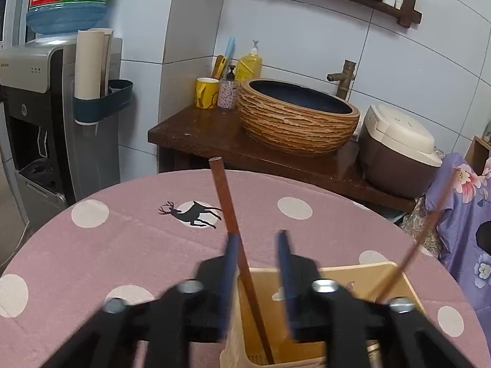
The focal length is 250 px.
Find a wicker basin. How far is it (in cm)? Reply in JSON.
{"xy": [294, 119], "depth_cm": 61.0}
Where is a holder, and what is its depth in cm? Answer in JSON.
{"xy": [87, 111], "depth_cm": 49.5}
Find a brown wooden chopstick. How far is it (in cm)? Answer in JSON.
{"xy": [216, 164], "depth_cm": 13.3}
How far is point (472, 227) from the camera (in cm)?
53.9
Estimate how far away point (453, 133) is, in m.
0.91
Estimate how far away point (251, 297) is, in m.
0.16
